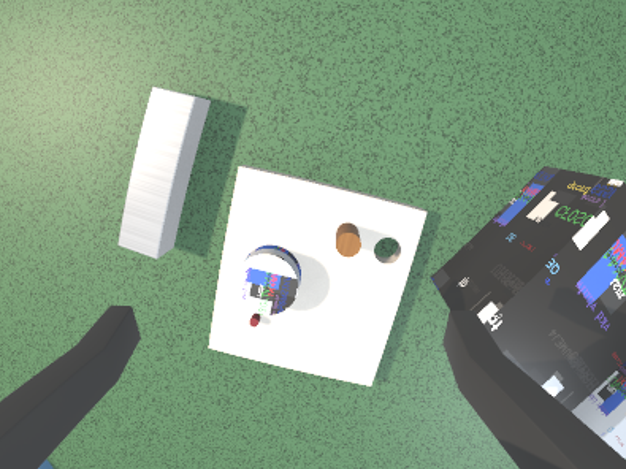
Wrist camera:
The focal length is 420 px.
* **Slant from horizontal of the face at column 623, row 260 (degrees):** 0
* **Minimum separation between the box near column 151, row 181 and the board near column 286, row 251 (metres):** 0.03
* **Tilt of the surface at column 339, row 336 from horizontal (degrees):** 0
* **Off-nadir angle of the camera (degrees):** 13
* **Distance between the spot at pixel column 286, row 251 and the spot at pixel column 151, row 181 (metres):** 0.10
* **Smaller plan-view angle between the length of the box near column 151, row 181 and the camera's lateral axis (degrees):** 72
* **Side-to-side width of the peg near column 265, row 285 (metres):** 0.04
